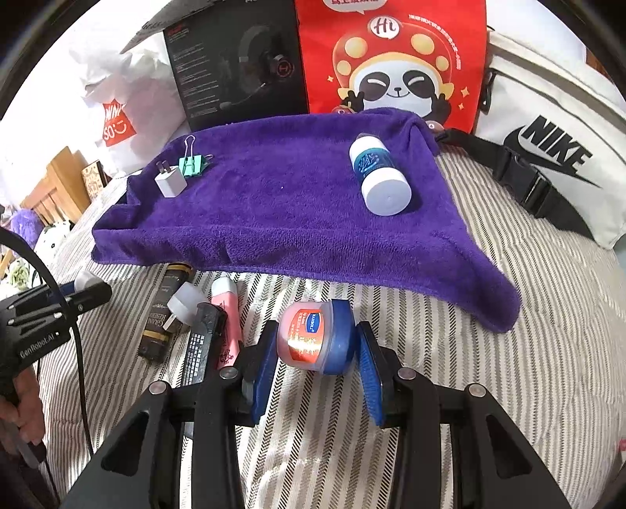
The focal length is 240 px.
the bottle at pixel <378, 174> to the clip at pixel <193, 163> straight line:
22 cm
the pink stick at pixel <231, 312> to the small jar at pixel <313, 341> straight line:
6 cm
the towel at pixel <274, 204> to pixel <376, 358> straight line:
16 cm
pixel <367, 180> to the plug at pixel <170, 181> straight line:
21 cm
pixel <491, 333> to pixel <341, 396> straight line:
10 cm
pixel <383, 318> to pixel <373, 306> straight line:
1 cm
